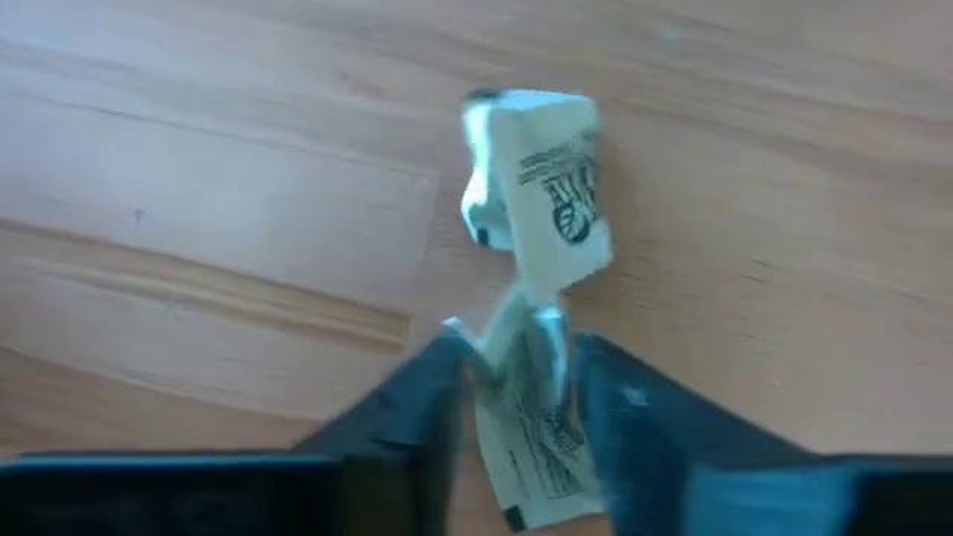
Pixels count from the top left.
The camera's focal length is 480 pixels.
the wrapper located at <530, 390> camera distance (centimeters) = 9.4
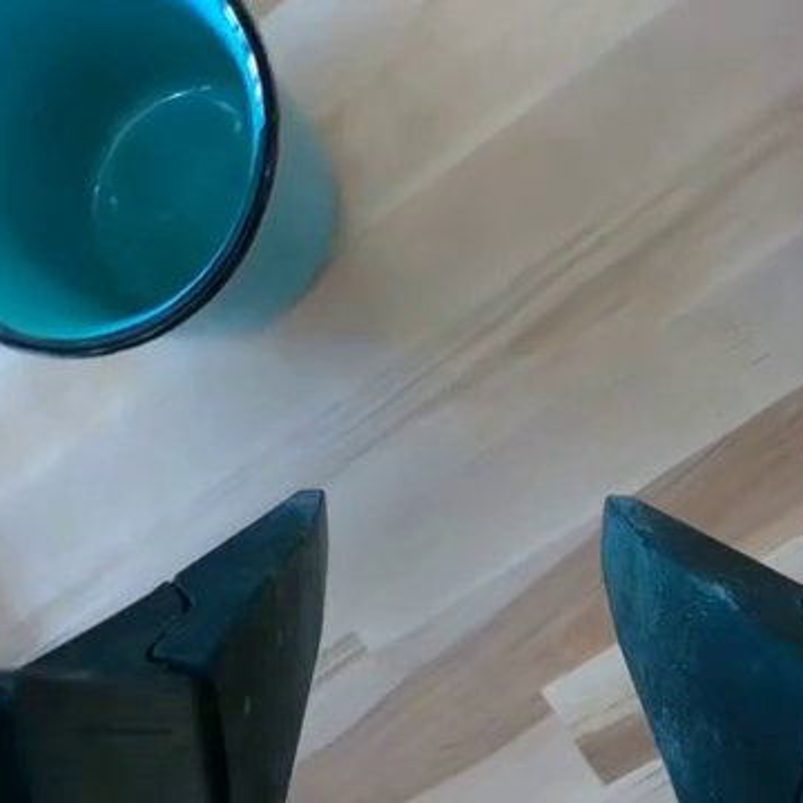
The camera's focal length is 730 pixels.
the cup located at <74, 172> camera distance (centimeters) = 25.6
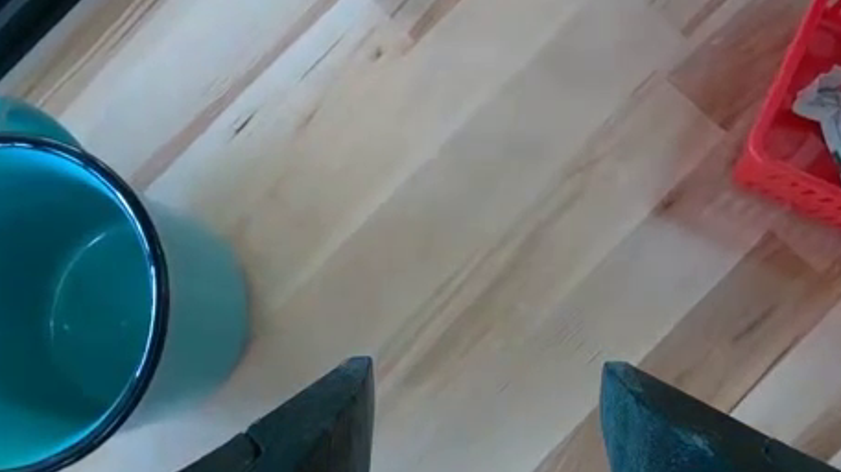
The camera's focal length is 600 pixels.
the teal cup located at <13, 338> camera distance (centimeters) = 24.9
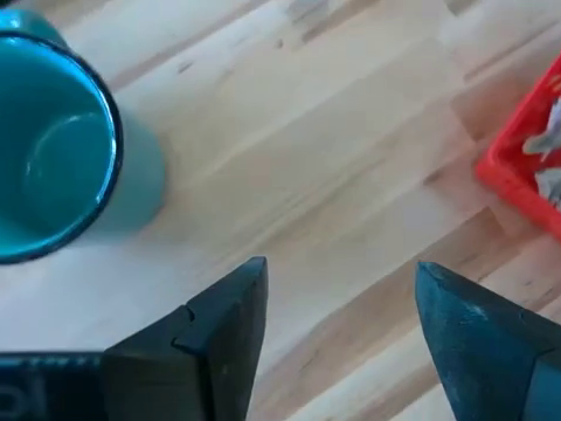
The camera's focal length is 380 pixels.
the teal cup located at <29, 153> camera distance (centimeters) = 25.3
